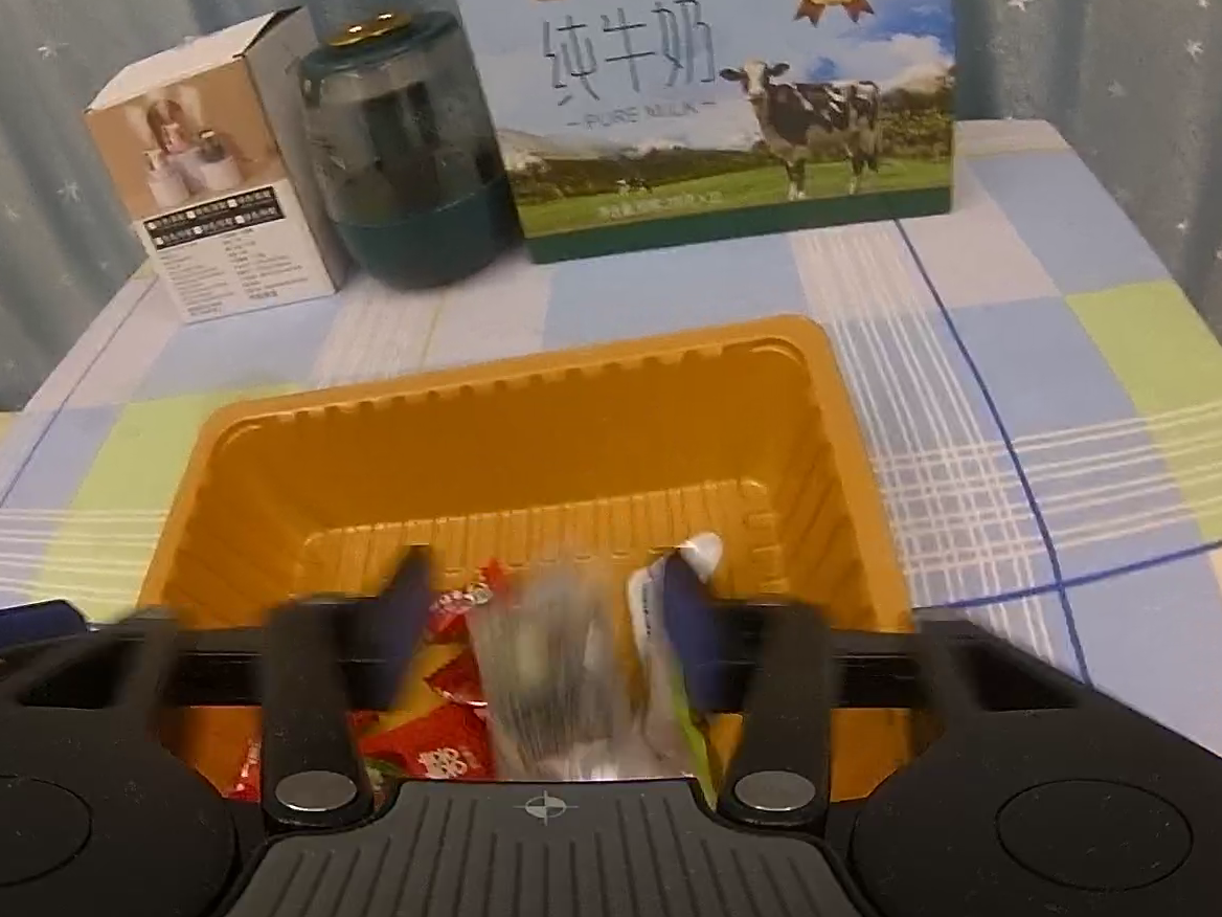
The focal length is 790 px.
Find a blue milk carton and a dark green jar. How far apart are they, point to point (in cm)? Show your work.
Blue milk carton: pixel (734, 57), depth: about 39.6 cm
Dark green jar: pixel (403, 142), depth: about 43.4 cm
Offset in the image plane: about 19.0 cm
Depth offset = 43.4 - 39.6 = 3.8 cm
Distance = sqrt(offset in the image plane^2 + depth offset^2) = sqrt(19.0^2 + 3.8^2) = 19.4 cm
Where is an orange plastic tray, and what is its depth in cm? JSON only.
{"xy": [607, 454], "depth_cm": 32.4}
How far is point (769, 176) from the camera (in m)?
0.44
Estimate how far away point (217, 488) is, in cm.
31.9
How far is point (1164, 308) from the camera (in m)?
0.33
